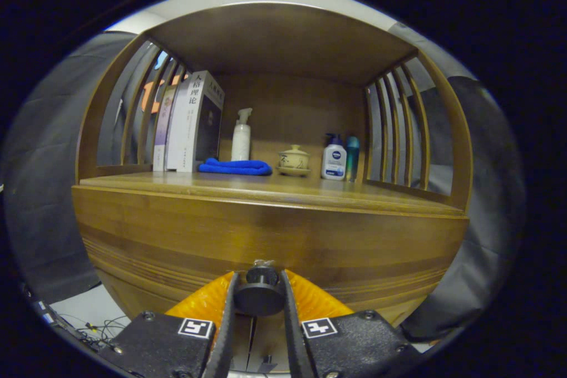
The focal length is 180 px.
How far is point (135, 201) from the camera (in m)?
0.133
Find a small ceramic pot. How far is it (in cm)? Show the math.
Location: (293, 157)
Edge pixels: (279, 155), (309, 157)
Apparent size = √((309 - 279)² + (157 - 155)²) = 30 px
True size ≈ 7.0 cm
Depth = focal length · true size / apparent size = 180 · 7.0 / 30 = 42.0 cm
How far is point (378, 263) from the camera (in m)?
0.131
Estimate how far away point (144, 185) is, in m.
0.142
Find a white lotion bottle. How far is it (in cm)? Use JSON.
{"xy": [241, 132], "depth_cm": 41.7}
